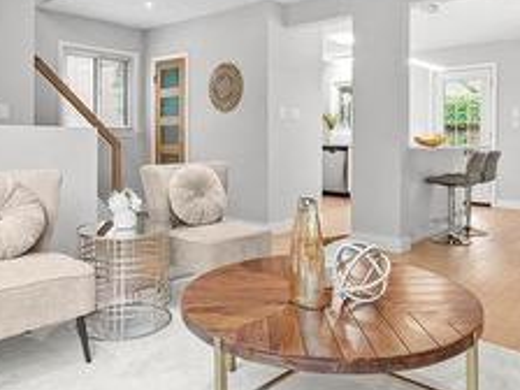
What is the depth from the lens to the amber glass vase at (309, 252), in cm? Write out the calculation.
Edge pixels: (305, 195), (311, 309)
Physical span parallel to the image plane ≈ 39.1 cm
Apparent span = √((311 − 305)² + (309 − 195)²) = 114 px
Focal length ≈ 460 px
Distance from the camera = focal length × physical span / apparent span = 460 × 39.1 / 114 = 157.8 cm
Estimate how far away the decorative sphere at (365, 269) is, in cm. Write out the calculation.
Edge pixels: (361, 241), (361, 304)
Physical span parallel to the image plane ≈ 22.1 cm
Apparent span = 304 − 241 = 63 px
Distance from the camera = focal length × physical span / apparent span = 460 × 22.1 / 63 = 161.4 cm
